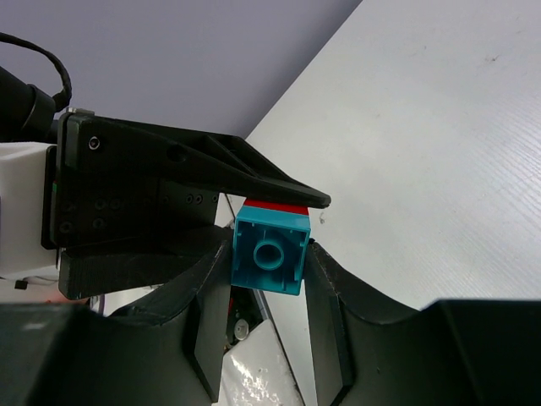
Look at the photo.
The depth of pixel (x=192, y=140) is 18.3 centimetres.
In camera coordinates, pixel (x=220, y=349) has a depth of 11.1 centimetres.
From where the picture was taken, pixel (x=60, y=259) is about 15.0 centimetres away.
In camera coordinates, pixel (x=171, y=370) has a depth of 6.1 centimetres.
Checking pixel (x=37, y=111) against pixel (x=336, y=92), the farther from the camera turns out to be pixel (x=336, y=92).
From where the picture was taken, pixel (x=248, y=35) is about 57.9 centimetres away.
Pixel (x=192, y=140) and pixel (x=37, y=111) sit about 9.3 centimetres from each other.
